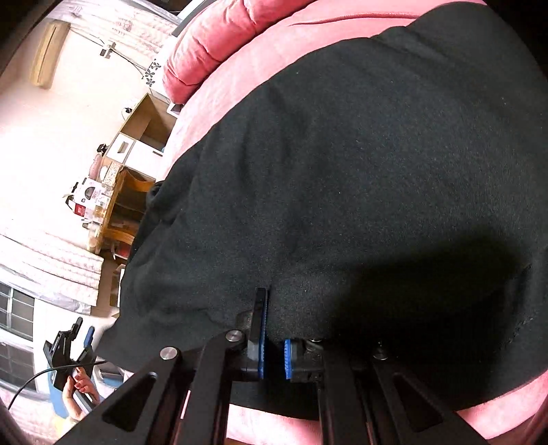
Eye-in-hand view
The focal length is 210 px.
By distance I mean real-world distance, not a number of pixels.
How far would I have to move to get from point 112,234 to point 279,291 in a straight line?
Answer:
124.8 centimetres
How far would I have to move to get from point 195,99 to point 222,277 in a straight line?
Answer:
55.4 centimetres
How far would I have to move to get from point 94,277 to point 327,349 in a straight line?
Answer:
145.8 centimetres
